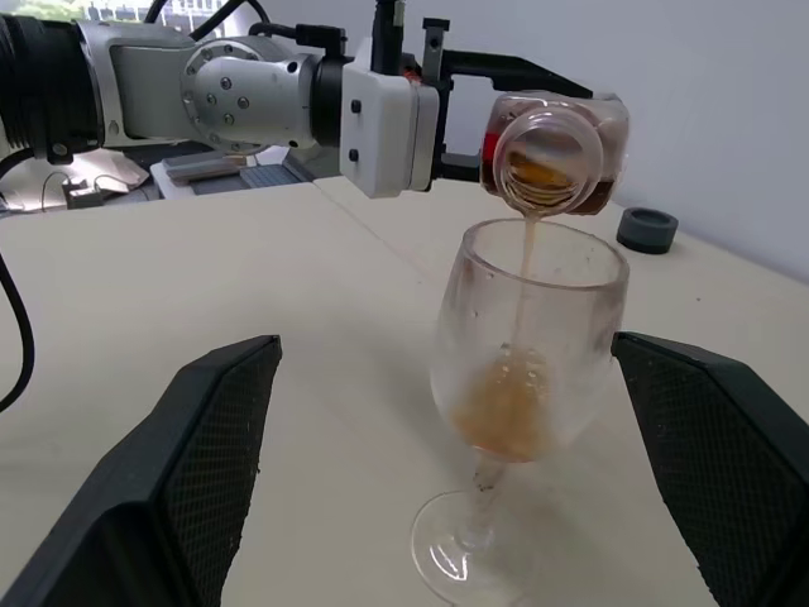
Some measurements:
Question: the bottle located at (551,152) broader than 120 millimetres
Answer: No.

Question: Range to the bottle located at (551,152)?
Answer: 175 millimetres.

